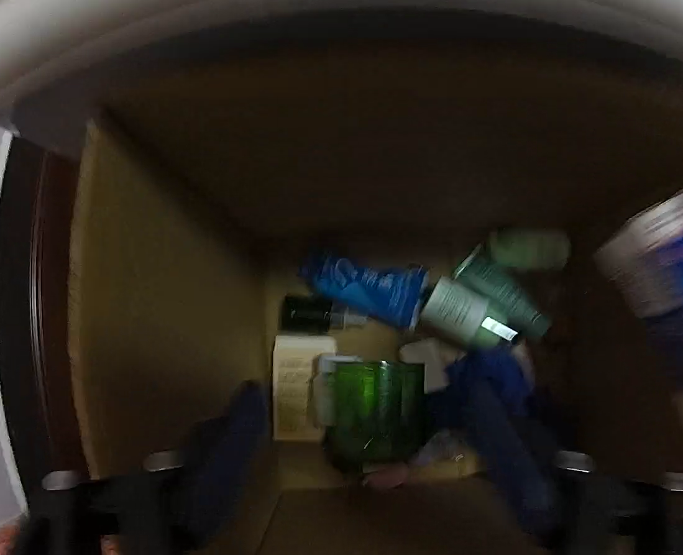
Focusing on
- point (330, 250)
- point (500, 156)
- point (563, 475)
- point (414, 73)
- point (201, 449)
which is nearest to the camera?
point (563, 475)

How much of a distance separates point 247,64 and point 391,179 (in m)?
0.12

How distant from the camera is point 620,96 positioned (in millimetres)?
100

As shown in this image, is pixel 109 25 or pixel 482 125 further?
pixel 482 125

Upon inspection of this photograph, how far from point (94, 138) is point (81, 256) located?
40mm

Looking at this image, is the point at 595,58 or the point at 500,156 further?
the point at 500,156

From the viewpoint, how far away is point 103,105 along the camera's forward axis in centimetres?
9.8

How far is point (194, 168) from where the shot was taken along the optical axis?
164 mm

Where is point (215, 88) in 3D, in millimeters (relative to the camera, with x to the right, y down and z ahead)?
(-40, -58, 104)

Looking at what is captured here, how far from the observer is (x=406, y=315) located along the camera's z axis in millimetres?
307

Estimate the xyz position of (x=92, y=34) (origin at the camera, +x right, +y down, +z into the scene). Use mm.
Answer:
(-68, -65, 70)

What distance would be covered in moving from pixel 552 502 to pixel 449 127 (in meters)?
0.13

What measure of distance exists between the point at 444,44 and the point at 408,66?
14 millimetres

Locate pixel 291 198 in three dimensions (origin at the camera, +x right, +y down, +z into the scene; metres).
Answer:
(-0.030, -0.046, 0.221)

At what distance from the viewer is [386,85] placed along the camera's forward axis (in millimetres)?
110

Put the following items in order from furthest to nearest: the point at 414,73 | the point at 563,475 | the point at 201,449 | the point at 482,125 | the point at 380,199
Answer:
the point at 380,199
the point at 482,125
the point at 414,73
the point at 201,449
the point at 563,475

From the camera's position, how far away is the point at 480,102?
0.388 ft

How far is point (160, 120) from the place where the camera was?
4.62 inches

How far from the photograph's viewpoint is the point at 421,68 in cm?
10.0

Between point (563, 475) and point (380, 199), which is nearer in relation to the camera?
point (563, 475)

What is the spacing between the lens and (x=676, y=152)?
13.2 cm

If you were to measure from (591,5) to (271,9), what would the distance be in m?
0.09

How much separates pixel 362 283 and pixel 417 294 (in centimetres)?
4.6
